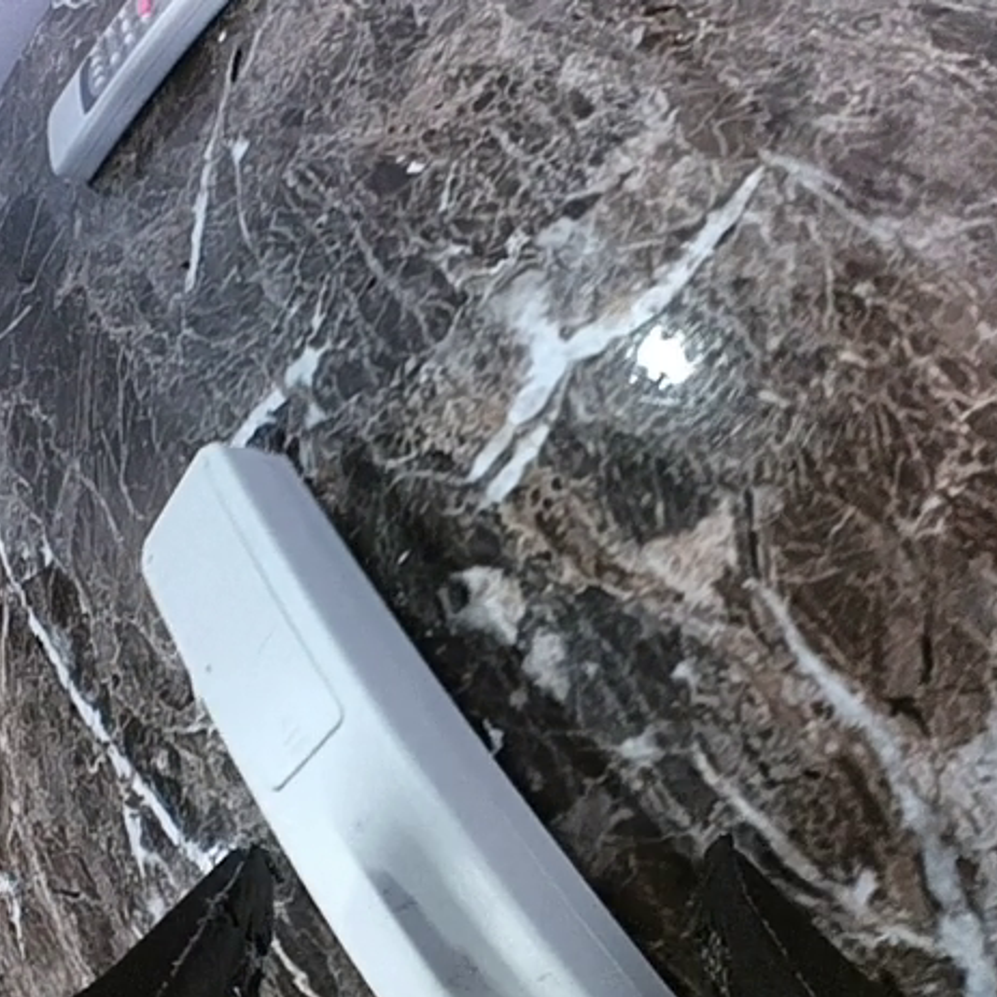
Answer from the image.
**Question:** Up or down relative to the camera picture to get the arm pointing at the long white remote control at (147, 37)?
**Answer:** Up

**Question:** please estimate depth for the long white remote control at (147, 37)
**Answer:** 19.3 cm

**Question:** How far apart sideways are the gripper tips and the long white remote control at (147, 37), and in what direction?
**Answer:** 11.4 cm left

